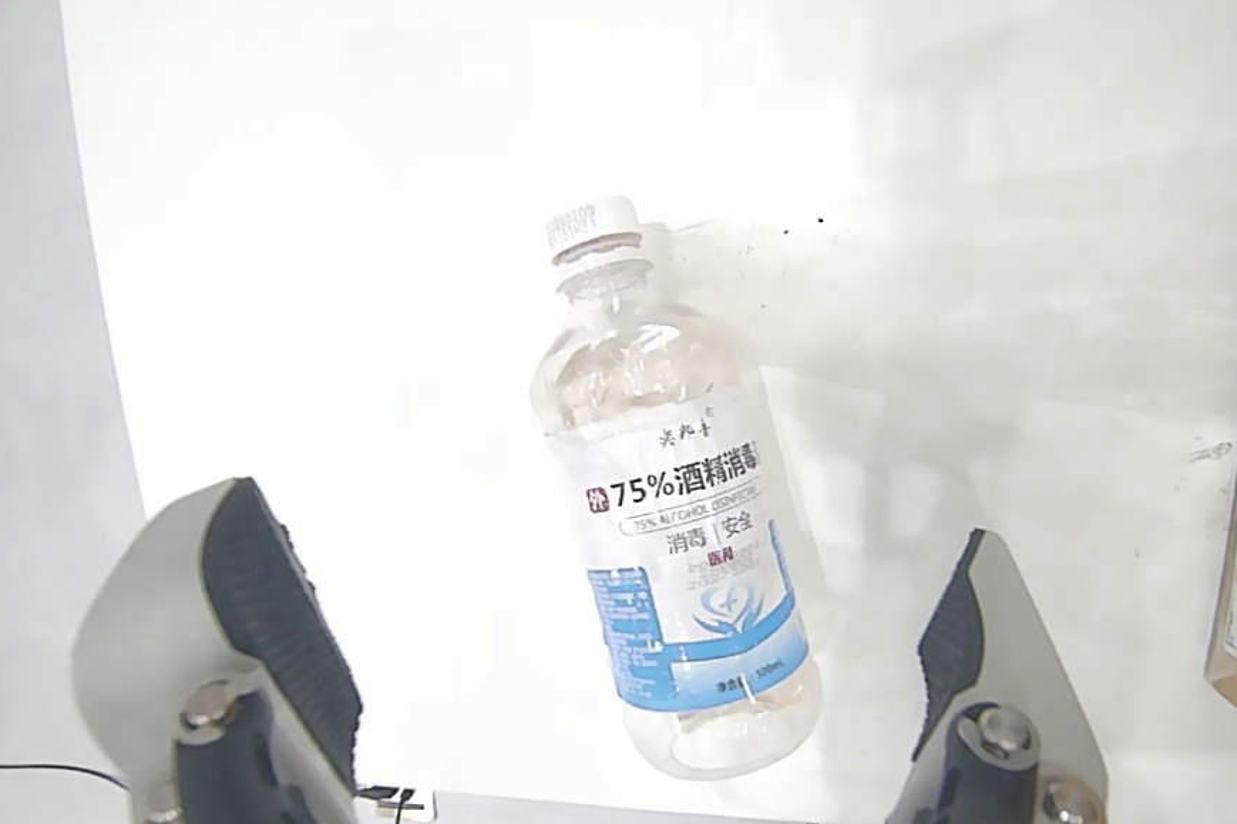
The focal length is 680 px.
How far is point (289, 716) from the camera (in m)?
0.092
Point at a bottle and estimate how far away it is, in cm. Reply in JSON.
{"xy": [654, 410], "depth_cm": 18.6}
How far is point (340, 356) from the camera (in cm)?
27.2
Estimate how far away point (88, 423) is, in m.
1.052
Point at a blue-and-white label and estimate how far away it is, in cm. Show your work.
Position in the image: (679, 504)
Opposite edges: (655, 408), (732, 701)
Size in the image = sqrt((732 - 655)^2 + (701 - 408)^2) = 303 px
Actual size: about 9.0 cm
Depth = focal length * actual size / size in the image = 680 * 9.0 / 303 = 20.2 cm
